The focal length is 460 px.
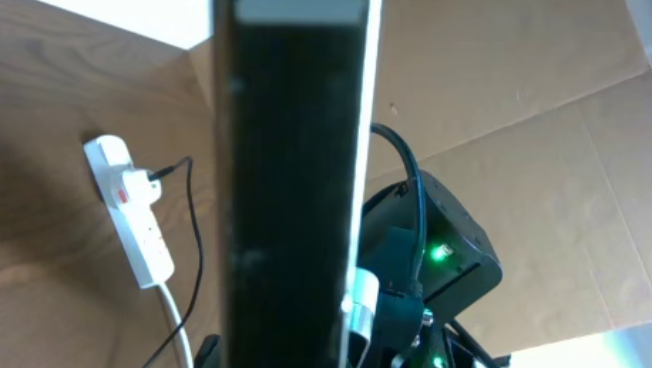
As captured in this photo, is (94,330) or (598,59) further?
(598,59)

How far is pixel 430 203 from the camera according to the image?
0.775 feet

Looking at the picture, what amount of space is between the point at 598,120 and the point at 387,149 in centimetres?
35.2

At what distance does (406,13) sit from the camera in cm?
87.0

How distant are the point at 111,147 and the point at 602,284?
83.5cm

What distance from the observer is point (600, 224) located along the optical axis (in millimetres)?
839

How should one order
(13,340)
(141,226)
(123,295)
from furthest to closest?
1. (141,226)
2. (123,295)
3. (13,340)

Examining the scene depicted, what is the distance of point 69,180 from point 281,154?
0.563m

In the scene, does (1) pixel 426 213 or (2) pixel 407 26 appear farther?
(2) pixel 407 26

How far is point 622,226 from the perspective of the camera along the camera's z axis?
2.729 feet

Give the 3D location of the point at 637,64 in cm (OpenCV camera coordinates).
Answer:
(50.3, -19.4, 79.8)

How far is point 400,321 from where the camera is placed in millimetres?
232

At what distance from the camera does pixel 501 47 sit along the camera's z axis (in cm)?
83.8

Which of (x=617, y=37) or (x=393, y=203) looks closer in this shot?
(x=393, y=203)

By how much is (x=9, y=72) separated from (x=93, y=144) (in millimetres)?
125

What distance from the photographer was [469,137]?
34.23 inches

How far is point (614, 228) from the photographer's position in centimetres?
83.5

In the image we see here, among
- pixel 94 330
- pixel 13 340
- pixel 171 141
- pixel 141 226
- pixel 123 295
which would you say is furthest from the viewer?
pixel 171 141

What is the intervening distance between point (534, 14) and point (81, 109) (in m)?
0.744

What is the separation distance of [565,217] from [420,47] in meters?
0.395

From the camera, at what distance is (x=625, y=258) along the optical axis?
837 millimetres

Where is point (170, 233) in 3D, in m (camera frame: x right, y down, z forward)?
(-0.239, 0.075, 0.688)

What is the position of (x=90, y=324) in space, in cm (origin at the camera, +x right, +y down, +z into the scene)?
(-25.8, 15.3, 48.2)
